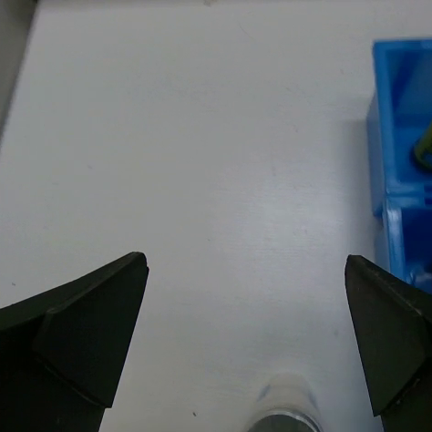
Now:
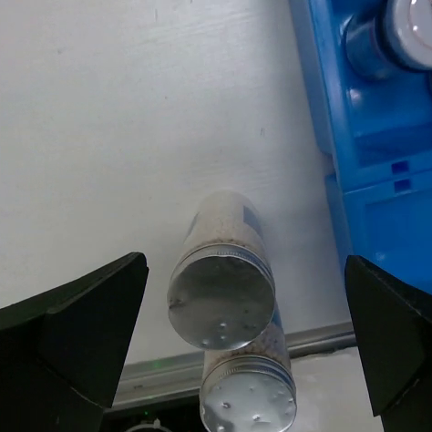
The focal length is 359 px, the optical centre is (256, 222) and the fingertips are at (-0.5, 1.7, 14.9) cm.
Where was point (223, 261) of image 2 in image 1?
[288, 419]
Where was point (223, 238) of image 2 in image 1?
[289, 405]
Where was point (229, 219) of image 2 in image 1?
[295, 394]
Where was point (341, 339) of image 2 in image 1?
out of view
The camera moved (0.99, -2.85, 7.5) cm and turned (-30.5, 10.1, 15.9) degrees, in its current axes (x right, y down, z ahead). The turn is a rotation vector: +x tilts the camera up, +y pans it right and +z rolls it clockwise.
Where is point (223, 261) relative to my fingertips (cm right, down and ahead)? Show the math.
Same point in image 1: (288, 419)
Lens distortion: small
Without the rotation = (288, 419) rotated by (30.5, -10.1, -15.9) degrees = (245, 207)
Parallax in y = 207 - 261 = -54 px
Pixels from centre = 207 - 222 = -15 px
Depth = (focal length · move down - pixels from centre · move ahead) / parallax = (359 · (-2.85) - (-15) · 7.5) / (-54) = (-1023.15 - (-112.5)) / (-54) = -910.65 / (-54) = 16.9 cm
Right of the camera = (x - centre x) · depth / focal length = (223 - 256) · 16.9 / 359 = -1.6 cm
Down from the camera = (y - centre y) · depth / focal length = (261 - 222) · 16.9 / 359 = 1.8 cm
Offset = (right, down, depth) - fingertips = (-1.6, 1.8, 16.9) - (-0.5, 1.7, 14.9) = (-1.1, 0.1, 2.0) cm
Is that point where the fingertips would close? maybe
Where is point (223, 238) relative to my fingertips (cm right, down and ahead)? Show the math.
Same point in image 1: (289, 405)
Lens distortion: small
Without the rotation = (289, 405) rotated by (30.5, -10.1, -15.9) degrees = (243, 196)
Parallax in y = 196 - 238 = -42 px
Pixels from centre = 196 - 222 = -26 px
Depth = (focal length · move down - pixels from centre · move ahead) / parallax = (359 · (-2.85) - (-26) · 7.5) / (-42) = (-1023.15 - (-195)) / (-42) = -828.15 / (-42) = 19.7 cm
Right of the camera = (x - centre x) · depth / focal length = (223 - 256) · 19.7 / 359 = -1.8 cm
Down from the camera = (y - centre y) · depth / focal length = (238 - 222) · 19.7 / 359 = 0.9 cm
Offset = (right, down, depth) - fingertips = (-1.8, 0.9, 19.7) - (-0.5, 1.7, 14.9) = (-1.3, -0.8, 4.8) cm
Is that point where the fingertips would close? no
